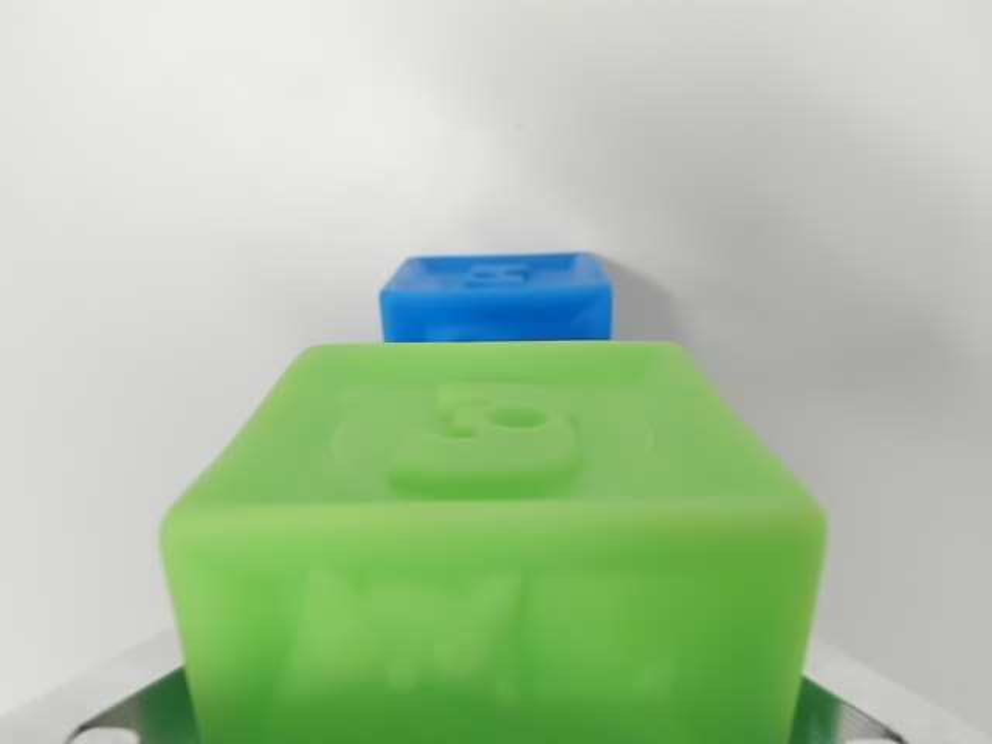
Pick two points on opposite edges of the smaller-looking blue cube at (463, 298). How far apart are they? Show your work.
Real span ≈ 5.4 cm
Endpoints: (380, 300), (612, 295)
Span in the image = √((612 − 380)² + (300 − 295)²) = 232 px
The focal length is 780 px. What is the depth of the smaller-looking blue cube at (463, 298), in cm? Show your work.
Distance from the camera = focal length × real span ÷ span in the image = 780 × 5.4 ÷ 232 = 18.2 cm
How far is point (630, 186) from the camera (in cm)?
22.2
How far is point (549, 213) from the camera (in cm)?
22.4
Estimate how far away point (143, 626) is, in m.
0.26
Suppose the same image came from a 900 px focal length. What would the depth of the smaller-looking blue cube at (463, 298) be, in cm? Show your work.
Distance from the camera = focal length × real span ÷ span in the image = 900 × 5.4 ÷ 232 = 20.9 cm
